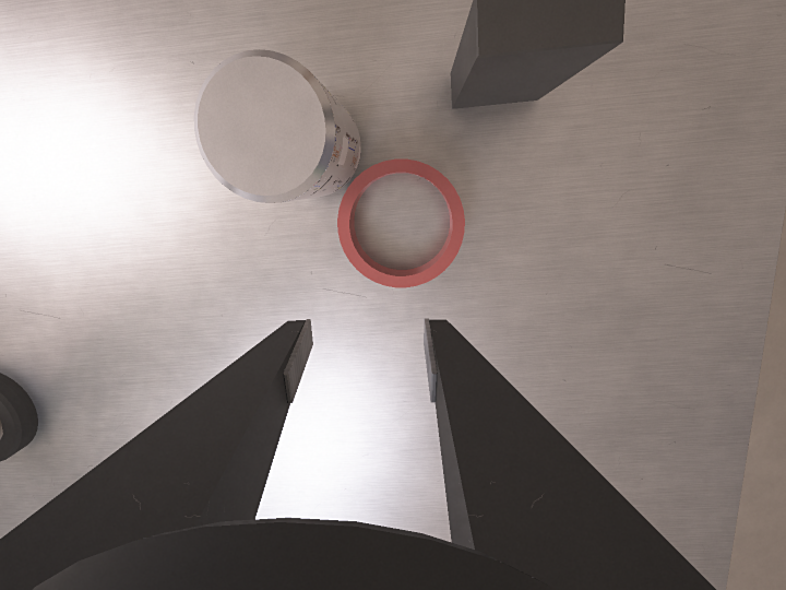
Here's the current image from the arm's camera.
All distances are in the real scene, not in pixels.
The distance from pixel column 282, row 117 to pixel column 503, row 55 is 10.8 cm.
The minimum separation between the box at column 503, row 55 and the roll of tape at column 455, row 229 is 4.3 cm.
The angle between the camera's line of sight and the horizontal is 74 deg.
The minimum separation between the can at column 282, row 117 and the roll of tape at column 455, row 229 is 0.5 cm.
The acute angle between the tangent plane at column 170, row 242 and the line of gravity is 90 deg.
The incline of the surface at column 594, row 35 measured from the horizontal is 0 deg.
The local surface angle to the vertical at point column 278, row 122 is 90 deg.
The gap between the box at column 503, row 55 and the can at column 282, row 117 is 7.0 cm.
